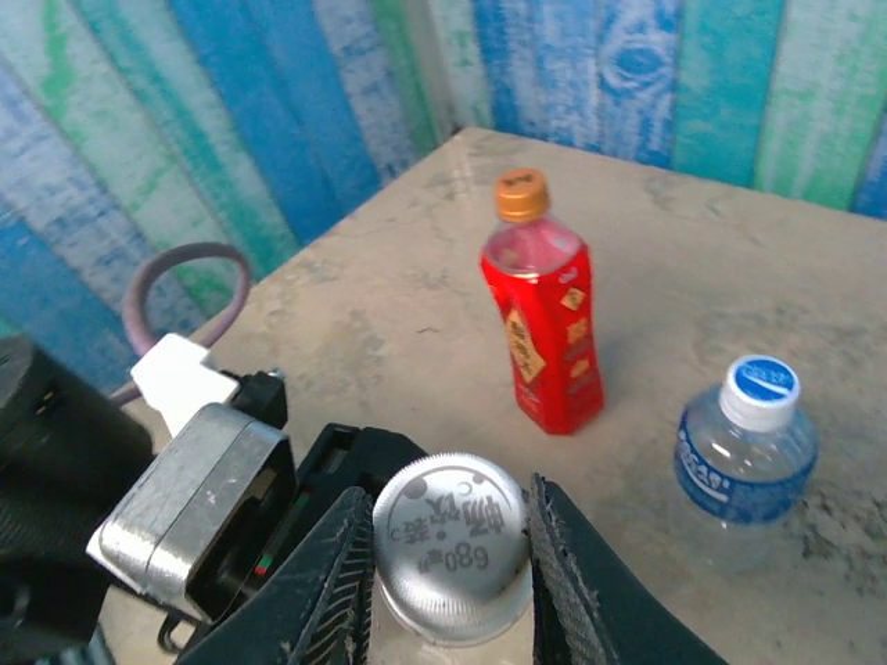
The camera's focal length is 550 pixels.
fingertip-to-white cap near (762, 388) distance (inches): 8
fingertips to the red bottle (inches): 9
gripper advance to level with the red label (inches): 9
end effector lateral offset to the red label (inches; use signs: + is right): 2
